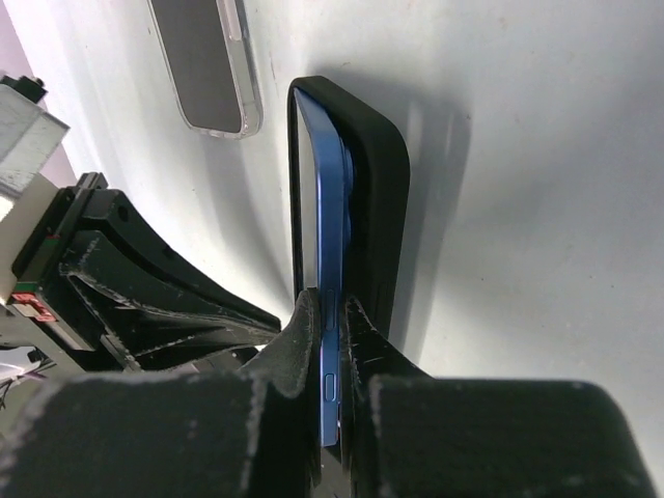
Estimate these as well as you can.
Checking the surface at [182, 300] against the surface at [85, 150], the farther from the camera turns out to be the surface at [85, 150].
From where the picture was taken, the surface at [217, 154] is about 24.8 cm away.
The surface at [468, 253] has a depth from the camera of 13.6 cm.
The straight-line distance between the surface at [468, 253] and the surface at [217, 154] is 17.3 cm.
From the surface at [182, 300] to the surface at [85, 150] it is 45.6 cm.
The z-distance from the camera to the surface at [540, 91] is 10.0 cm.
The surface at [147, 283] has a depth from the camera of 19.4 cm.
